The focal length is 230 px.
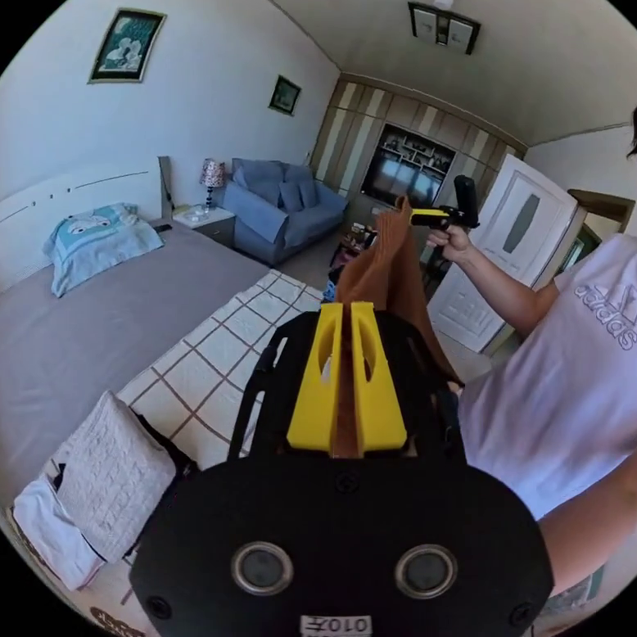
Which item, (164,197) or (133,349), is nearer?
(133,349)

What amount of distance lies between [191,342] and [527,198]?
3119 mm

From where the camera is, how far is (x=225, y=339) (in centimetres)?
102.3

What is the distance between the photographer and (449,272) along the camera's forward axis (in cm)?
237.8

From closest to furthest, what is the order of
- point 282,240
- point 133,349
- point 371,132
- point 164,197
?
1. point 133,349
2. point 164,197
3. point 282,240
4. point 371,132

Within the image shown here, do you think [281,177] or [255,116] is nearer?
[255,116]

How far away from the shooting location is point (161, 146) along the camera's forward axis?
139.4cm

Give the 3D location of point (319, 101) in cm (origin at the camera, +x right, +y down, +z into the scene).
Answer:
(-6.2, -361.8, 280.1)

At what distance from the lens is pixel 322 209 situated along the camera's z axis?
3479mm

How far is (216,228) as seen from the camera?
83.27 inches

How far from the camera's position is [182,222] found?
1.822 m

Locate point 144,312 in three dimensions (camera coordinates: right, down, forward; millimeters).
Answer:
(-890, -19, 990)

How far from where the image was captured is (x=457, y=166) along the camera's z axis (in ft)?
9.550

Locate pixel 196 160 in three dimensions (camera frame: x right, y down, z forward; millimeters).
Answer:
(-1277, -1558, 1810)

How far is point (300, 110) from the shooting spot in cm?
260.7

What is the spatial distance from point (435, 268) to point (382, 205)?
4.888 feet

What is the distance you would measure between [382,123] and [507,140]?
2226 millimetres

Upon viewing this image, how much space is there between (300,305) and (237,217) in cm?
159.9

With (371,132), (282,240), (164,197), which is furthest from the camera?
(371,132)

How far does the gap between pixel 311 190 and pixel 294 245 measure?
60.49 inches

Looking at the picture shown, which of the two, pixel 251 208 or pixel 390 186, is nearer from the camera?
pixel 251 208

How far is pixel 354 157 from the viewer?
11.420 ft

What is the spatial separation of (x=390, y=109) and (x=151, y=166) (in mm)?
3754
